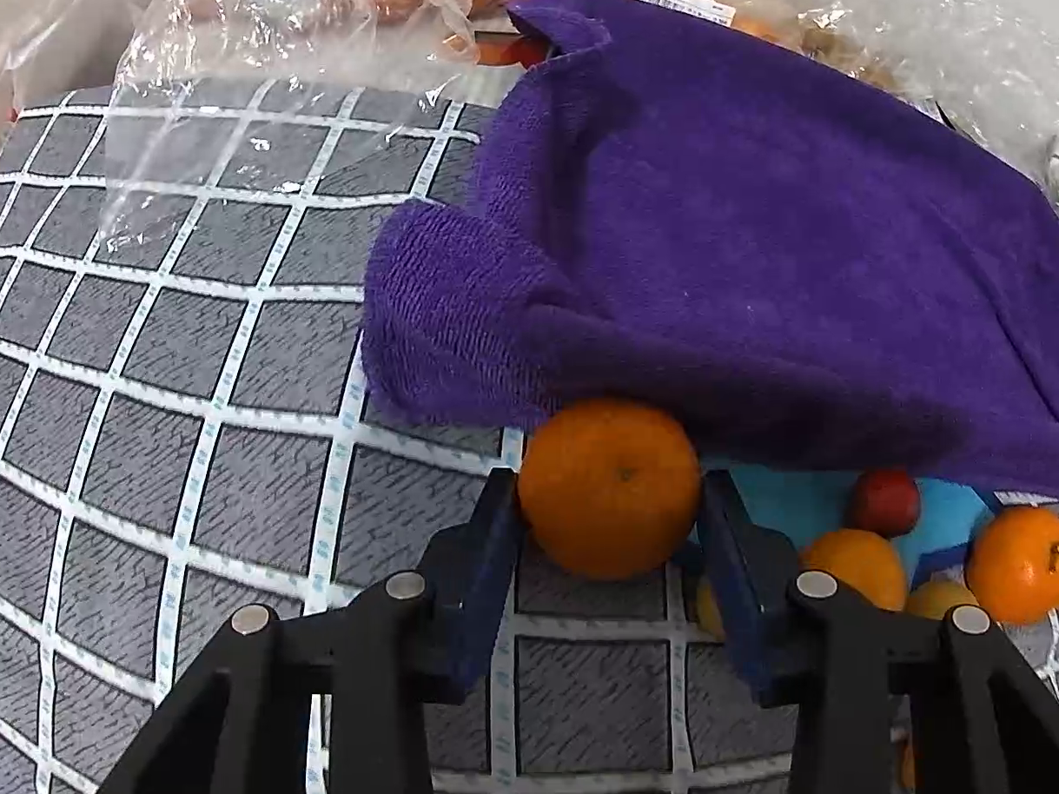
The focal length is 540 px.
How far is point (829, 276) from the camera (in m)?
0.194
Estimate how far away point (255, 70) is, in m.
0.168
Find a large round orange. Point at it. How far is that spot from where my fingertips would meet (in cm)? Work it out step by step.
Where the fingertips would meet: pixel (609, 487), depth ~ 13.1 cm
Large round orange: pixel (608, 486), depth ~ 10.1 cm
Forward = object depth - fingertip depth = 10.1 - 13.1 = -3.0 cm
Right of the fingertips ~ 0.0 cm
Down from the fingertips ~ -0.8 cm
Distance = sqrt(forward**2 + right**2 + down**2) = sqrt((-3.0)**2 + 0.0**2 + (-0.8)**2) = 3.1 cm
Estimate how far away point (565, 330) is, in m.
0.109
